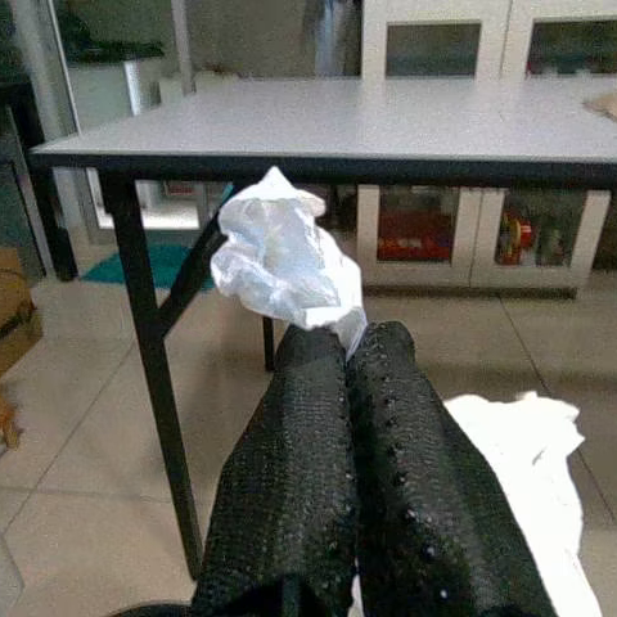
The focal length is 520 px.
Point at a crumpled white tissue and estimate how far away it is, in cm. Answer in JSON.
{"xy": [279, 262], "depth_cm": 9.2}
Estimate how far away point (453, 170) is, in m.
0.47
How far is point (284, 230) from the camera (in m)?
0.09
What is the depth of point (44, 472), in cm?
104.5
